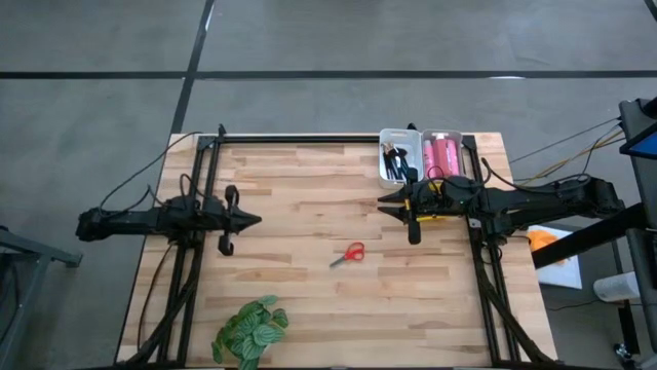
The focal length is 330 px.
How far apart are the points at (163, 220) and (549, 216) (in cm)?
97.0
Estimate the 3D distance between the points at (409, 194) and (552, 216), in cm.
34.7
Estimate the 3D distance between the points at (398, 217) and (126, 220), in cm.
70.7
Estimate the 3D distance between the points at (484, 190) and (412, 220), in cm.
18.6
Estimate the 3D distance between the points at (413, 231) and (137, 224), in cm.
70.3
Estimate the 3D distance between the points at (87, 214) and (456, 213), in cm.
98.8
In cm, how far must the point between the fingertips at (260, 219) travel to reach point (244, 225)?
4.4
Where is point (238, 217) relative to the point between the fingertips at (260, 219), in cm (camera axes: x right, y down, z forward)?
-5.8, -0.6, 0.0
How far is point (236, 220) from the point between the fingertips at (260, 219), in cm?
6.2
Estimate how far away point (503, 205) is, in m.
0.744
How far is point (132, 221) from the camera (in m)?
0.856
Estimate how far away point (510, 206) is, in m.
0.743
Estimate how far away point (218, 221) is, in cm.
82.8
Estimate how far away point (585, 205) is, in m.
0.701
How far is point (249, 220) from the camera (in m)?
0.872
